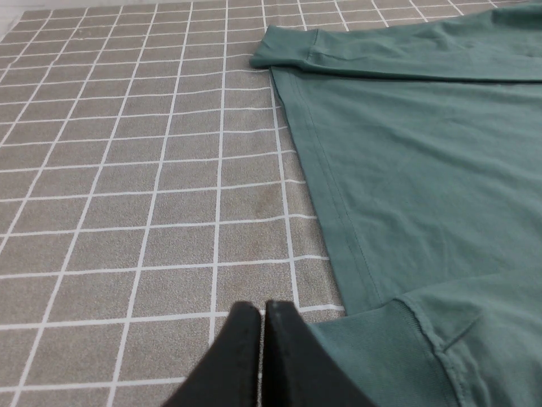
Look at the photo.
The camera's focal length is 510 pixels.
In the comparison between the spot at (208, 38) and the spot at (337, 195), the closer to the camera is the spot at (337, 195).
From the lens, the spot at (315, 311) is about 28.6 cm away.
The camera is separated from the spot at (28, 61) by 56.4 cm.
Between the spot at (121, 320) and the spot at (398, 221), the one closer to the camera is the spot at (121, 320).
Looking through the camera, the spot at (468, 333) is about 27.3 cm away.
